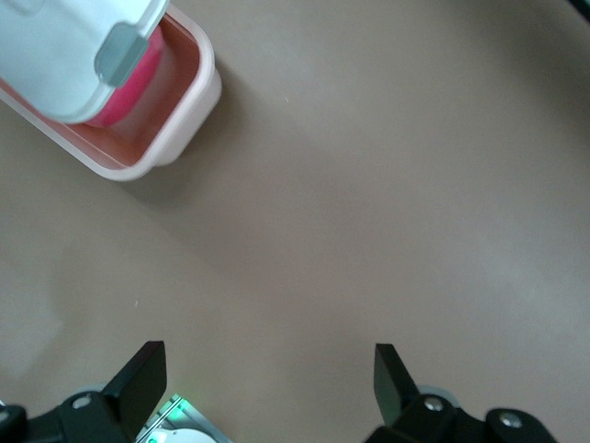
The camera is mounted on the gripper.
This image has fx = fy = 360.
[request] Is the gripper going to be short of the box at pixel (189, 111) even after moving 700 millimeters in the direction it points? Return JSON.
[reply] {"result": false}
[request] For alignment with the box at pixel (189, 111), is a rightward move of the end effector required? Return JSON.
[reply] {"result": false}
